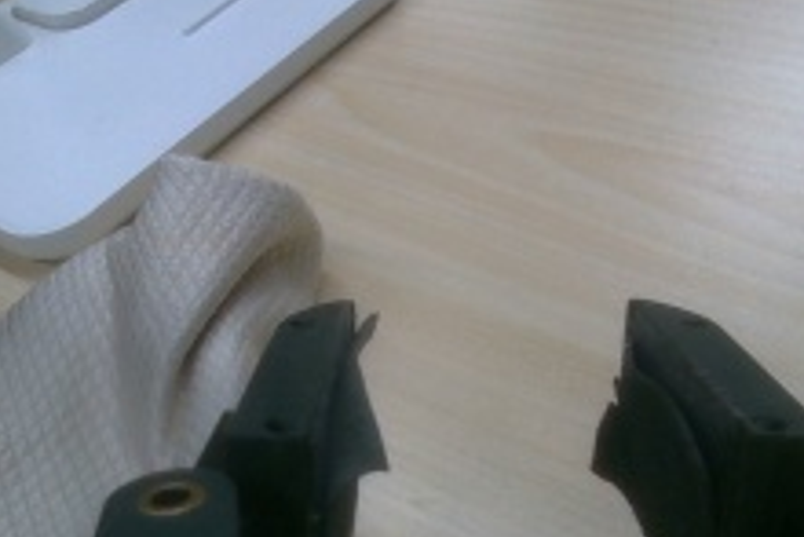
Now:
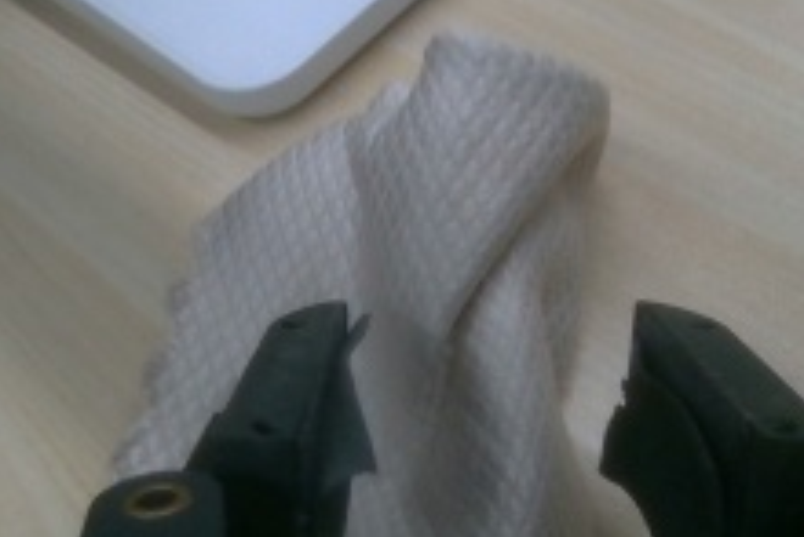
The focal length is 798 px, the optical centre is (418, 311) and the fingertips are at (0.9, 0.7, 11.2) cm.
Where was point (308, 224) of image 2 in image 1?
[76, 315]
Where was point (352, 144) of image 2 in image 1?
[109, 251]
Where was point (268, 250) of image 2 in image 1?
[42, 339]
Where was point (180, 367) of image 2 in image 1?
out of view
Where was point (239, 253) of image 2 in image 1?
[18, 345]
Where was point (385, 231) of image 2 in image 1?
[126, 304]
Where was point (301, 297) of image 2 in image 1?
[72, 372]
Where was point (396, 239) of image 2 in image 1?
[133, 307]
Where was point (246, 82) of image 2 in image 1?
[43, 229]
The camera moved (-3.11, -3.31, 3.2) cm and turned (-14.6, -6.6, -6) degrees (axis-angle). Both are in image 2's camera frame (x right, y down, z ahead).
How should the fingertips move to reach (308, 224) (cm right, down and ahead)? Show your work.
Same point in image 1: (76, 315)
Lens distortion: small
Corrected for the turn = (76, 315) rotated by (14.6, 6.6, 6) degrees = (182, 80)
Disparity in y = 80 − 224 = -144 px
Pixels from centre = 80 − 311 = -231 px
Depth = (focal length × move down − pixels from centre × move ahead) / disparity = (798 × (-3.31) − (-231) × 3.2) / (-144) = (-2641.38 − (-739.2)) / (-144) = -1902.18 / (-144) = 13.2 cm
Right of the camera = (x − centre x) × depth / focal length = (308 − 418) × 13.2 / 798 = -1.8 cm
Down from the camera = (y − centre y) × depth / focal length = (224 − 311) × 13.2 / 798 = -1.4 cm
Offset = (right, down, depth) − fingertips = (-1.8, -1.4, 13.2) − (0.9, 0.7, 11.2) = (-2.7, -2.1, 2.0) cm
Between the fingers? no
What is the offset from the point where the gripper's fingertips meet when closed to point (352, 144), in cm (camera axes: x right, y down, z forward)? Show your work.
Same point in image 1: (109, 251)
Lens distortion: small
Corrected for the turn = (109, 251) rotated by (14.6, 6.6, 6) degrees = (215, 16)
Disparity in x = 215 − 352 = -137 px
Pixels from centre = 215 − 418 = -203 px
Depth = (focal length × move right − pixels from centre × move ahead) / disparity = (798 × (-3.11) − (-203) × 3.2) / (-137) = (-2481.78 − (-649.6)) / (-137) = -1832.18 / (-137) = 13.4 cm
Right of the camera = (x − centre x) × depth / focal length = (352 − 418) × 13.4 / 798 = -1.1 cm
Down from the camera = (y − centre y) × depth / focal length = (144 − 311) × 13.4 / 798 = -2.8 cm
Offset = (right, down, depth) − fingertips = (-1.1, -2.8, 13.4) − (0.9, 0.7, 11.2) = (-2.0, -3.5, 2.2) cm
Between the fingers? no
